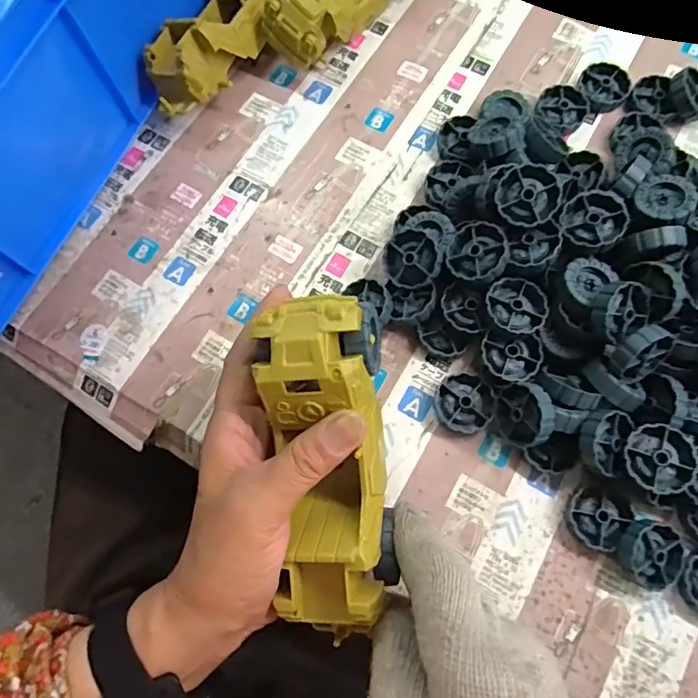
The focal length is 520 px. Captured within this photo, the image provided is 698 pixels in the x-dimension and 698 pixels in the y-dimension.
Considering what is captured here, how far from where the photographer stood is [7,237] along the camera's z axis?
35.8 centimetres

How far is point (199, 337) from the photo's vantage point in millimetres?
375

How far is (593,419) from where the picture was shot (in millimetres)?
318

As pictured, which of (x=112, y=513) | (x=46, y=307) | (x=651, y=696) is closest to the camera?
(x=651, y=696)

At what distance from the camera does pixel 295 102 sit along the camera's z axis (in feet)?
1.434

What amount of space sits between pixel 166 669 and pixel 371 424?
149 millimetres

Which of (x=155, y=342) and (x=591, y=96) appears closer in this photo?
(x=155, y=342)

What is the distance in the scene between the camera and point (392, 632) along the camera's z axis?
9.84 inches

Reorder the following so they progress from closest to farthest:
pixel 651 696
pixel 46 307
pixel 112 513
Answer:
pixel 651 696
pixel 46 307
pixel 112 513

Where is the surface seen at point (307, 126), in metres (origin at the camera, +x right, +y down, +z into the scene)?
(-0.034, -0.182, 0.428)

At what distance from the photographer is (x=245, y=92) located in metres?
0.446

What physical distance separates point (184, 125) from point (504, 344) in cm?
31.4

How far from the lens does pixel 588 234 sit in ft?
1.098

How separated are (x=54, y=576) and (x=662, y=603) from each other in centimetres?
44.8

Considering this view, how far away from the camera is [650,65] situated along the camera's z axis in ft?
1.429

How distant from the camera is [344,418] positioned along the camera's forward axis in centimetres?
24.6

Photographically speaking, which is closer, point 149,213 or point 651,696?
point 651,696

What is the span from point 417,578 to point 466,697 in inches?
1.97

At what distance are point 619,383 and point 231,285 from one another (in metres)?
0.269

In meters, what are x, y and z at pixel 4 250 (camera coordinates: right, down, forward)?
(-0.236, -0.068, 0.359)

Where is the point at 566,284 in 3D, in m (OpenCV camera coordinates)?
(0.137, -0.041, 0.330)

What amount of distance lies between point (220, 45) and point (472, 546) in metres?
0.405
